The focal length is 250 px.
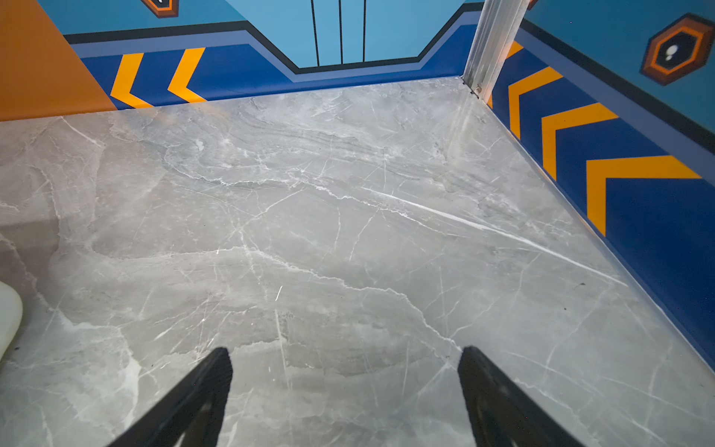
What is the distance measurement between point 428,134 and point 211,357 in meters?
0.308

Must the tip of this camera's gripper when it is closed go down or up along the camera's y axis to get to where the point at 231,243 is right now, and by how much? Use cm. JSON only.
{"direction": "up", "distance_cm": 2.8}

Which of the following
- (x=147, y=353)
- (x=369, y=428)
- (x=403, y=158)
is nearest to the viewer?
(x=369, y=428)

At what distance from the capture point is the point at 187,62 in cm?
36.5

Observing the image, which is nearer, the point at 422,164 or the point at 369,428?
the point at 369,428

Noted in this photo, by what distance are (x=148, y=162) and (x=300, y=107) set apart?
0.197m

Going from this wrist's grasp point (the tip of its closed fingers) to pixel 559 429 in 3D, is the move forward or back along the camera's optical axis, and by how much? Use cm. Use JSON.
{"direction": "back", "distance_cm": 3.3}

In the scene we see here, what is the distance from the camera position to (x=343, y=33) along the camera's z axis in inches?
14.59

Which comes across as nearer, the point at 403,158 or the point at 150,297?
the point at 150,297

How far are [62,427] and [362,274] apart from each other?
0.209 m

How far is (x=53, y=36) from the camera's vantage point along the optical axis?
322mm

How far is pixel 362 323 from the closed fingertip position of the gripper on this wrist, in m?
0.096

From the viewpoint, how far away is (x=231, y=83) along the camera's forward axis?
1.298 ft

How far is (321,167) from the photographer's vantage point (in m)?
0.285

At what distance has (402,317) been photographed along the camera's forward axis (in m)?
0.189

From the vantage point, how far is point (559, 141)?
31.7cm

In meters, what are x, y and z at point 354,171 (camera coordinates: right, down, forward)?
(0.006, -0.048, 0.280)

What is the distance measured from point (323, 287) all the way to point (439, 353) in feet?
0.314

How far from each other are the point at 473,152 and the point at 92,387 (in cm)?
38.4

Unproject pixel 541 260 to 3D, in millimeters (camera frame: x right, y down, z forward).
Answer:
(164, 35, 214)

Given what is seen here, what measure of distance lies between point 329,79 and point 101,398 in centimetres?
42.8

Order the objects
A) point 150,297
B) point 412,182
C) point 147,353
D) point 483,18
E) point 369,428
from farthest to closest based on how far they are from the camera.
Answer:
point 483,18 → point 412,182 → point 150,297 → point 147,353 → point 369,428

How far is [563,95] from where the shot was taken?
0.305 meters

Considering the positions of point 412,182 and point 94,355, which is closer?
point 94,355

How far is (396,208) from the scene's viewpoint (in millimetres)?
250

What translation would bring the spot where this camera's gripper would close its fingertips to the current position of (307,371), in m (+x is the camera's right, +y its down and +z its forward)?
(-0.028, 0.047, 0.076)

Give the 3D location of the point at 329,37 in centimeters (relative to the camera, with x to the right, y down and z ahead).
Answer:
(-3.0, -24.8, 37.1)
